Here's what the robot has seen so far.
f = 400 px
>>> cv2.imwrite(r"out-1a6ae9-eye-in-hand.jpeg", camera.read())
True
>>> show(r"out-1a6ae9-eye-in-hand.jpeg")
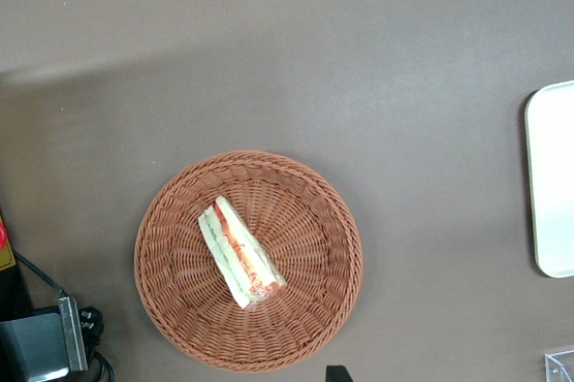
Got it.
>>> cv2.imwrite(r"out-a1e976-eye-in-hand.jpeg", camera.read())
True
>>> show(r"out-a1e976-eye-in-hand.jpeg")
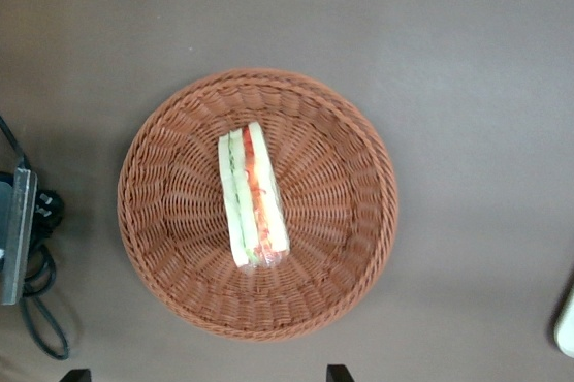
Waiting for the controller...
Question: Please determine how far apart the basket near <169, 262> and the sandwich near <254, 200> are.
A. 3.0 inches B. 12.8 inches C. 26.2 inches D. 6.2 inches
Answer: D. 6.2 inches

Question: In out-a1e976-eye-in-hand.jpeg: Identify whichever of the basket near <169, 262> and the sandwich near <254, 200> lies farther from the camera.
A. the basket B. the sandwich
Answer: A. the basket

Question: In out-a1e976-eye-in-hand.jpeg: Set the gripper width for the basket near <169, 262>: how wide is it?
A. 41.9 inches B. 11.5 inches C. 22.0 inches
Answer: B. 11.5 inches

